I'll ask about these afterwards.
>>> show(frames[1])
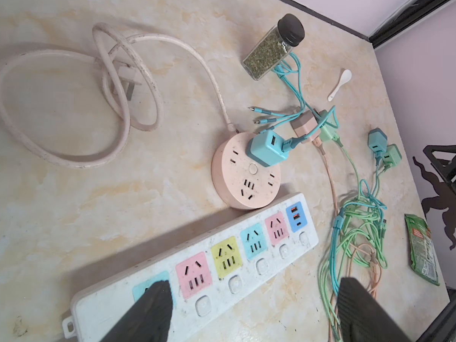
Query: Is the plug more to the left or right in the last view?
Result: right
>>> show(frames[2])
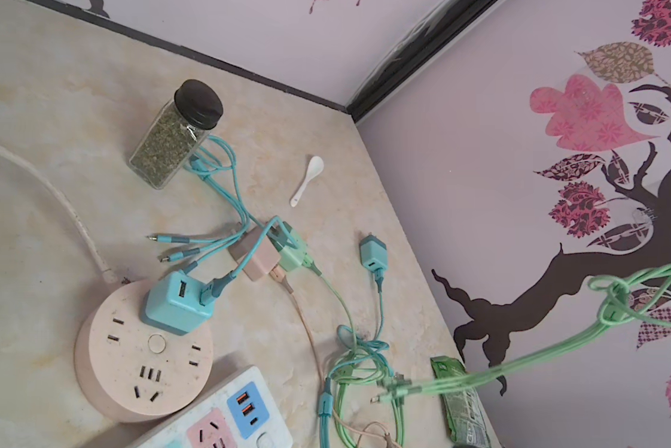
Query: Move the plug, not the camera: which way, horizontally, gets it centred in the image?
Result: right
